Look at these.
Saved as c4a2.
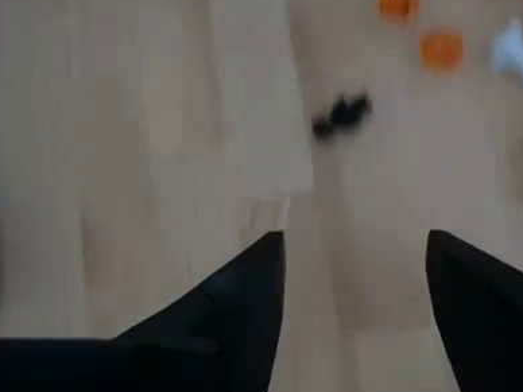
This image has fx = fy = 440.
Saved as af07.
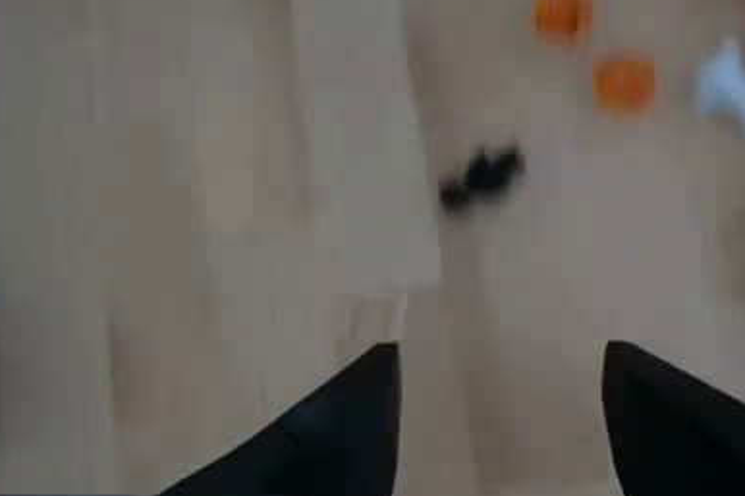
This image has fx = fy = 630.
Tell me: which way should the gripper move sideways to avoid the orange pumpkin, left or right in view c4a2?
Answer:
left
